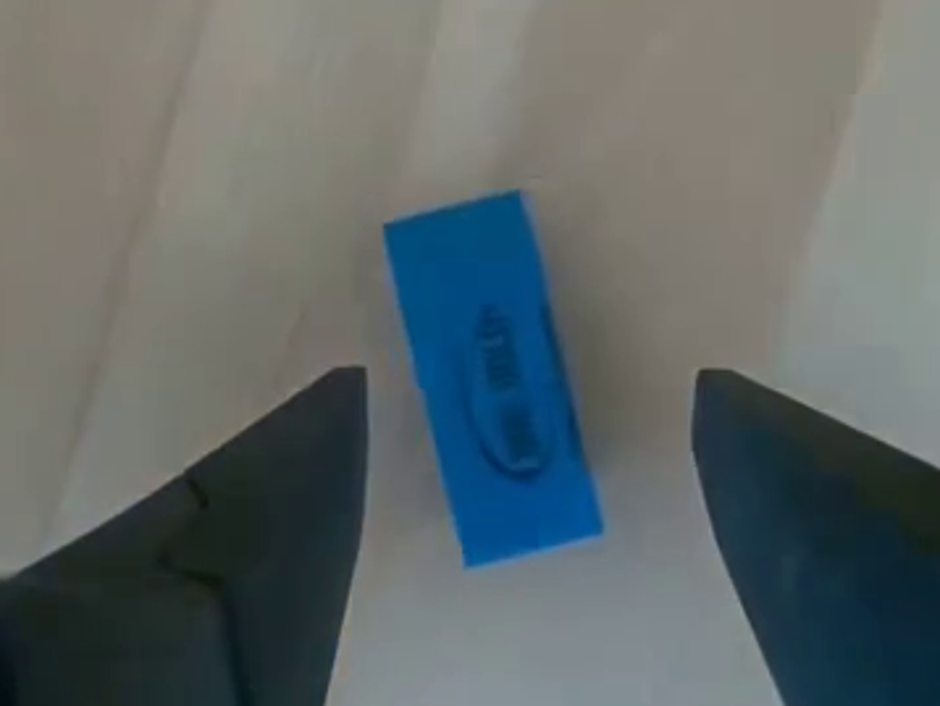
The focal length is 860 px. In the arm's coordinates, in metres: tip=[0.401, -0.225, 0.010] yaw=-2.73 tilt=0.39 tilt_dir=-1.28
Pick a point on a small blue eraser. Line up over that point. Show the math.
Small blue eraser: at (494, 410)
Where the gripper would land: (502, 407)
Gap right in the picture ≈ -0.001 m
Gap up in the picture ≈ 0.000 m
Picture right, in the arm's axes = (cos(yaw), sin(yaw)) = (cos(-2.73), sin(-2.73)) = (-0.916, -0.400)
Picture up, in the arm's axes = (-sin(yaw), cos(yaw)) = (0.400, -0.916)
Move = gap right × picture right + gap up × picture up = -0.001 × (-0.916, -0.400) + 0.000 × (0.400, -0.916) = (0.001, 0.000) m
New position = tip + move = (0.401, -0.225) + (0.001, 0.000) = (0.402, -0.225) m
Distance to move = √(0.001² + 0.000²) = 0.001 m
Already lined up (within 0.02 m)? 0.001 < 0.02, so yes
